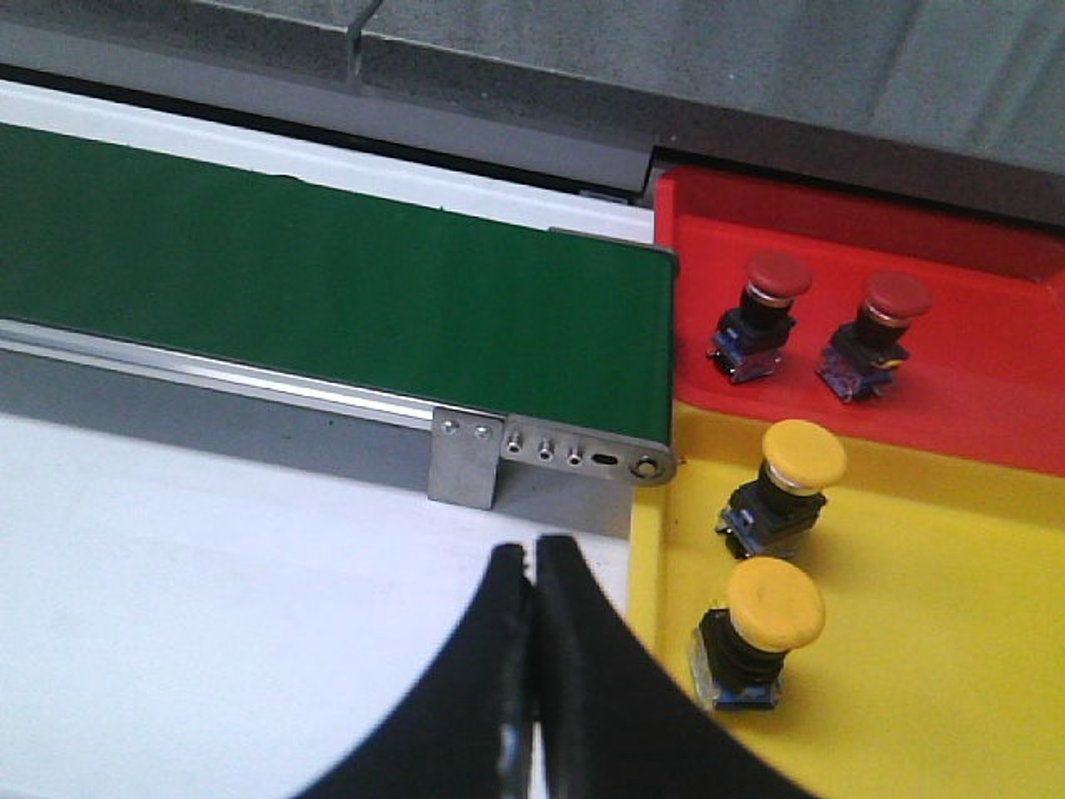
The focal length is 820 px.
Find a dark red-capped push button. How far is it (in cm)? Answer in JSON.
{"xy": [782, 275], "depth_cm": 45.8}
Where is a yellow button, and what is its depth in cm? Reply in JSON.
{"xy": [774, 603], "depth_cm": 31.2}
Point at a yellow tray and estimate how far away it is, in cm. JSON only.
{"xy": [926, 691], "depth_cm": 37.5}
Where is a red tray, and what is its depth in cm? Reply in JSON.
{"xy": [977, 392], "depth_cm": 52.6}
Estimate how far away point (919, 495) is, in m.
0.452
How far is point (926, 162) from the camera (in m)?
0.568
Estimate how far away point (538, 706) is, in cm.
9.2
